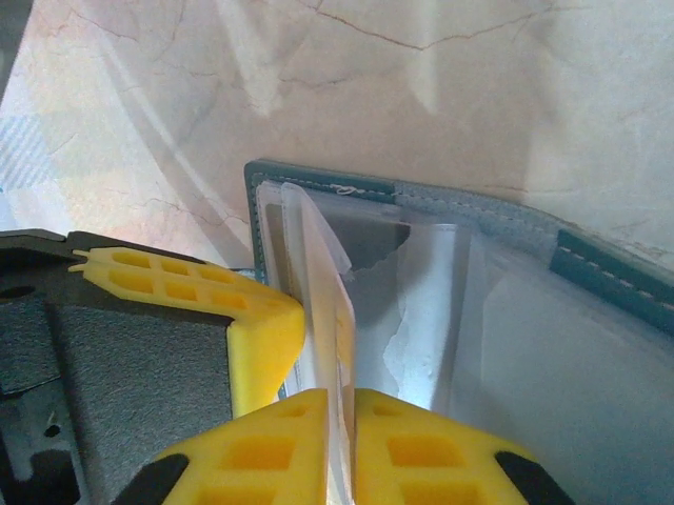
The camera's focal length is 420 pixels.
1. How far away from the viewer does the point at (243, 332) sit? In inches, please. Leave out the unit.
3.9
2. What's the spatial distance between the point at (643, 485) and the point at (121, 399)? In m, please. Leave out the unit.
0.103
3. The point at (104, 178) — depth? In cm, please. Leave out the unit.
23.4
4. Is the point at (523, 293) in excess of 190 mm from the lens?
Nope
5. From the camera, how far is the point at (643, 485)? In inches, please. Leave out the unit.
2.9
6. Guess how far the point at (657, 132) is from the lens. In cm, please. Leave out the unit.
6.3
